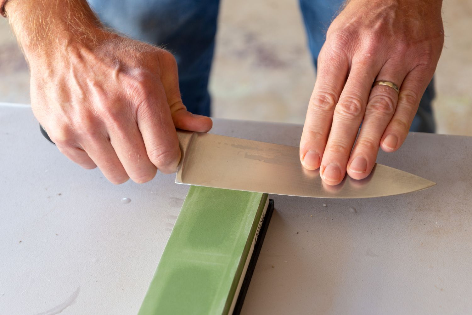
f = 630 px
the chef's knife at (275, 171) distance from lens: 509 mm.
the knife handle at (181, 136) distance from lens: 530 mm.
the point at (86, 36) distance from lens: 547 mm.
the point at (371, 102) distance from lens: 521 mm.
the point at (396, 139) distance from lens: 511 mm.
